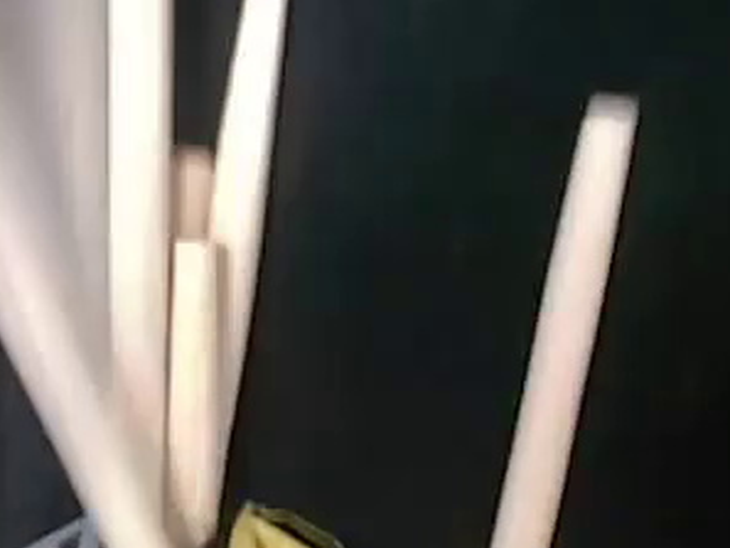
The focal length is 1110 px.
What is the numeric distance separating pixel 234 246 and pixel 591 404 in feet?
0.149

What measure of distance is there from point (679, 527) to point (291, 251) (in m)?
0.057

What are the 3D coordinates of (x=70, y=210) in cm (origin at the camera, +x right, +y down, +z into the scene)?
(-3.4, -0.8, 12.6)

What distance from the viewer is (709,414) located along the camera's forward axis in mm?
134

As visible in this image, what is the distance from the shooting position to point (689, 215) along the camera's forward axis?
0.130m

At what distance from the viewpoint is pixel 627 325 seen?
132 mm

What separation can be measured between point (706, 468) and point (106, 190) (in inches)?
3.04

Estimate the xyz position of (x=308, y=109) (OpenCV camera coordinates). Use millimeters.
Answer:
(-6, -18, 125)

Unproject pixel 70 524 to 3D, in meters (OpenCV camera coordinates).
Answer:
(-0.035, 0.030, 0.129)

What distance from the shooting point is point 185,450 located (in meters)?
0.126

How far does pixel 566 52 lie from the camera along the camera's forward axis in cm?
12.6

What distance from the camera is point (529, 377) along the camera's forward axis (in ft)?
0.434

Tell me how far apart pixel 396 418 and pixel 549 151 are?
0.035m

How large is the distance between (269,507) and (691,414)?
5.0 centimetres

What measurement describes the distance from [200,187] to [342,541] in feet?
0.152

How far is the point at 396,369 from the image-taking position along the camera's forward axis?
0.430ft

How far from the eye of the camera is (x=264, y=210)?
127 millimetres

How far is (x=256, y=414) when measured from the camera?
0.428 feet
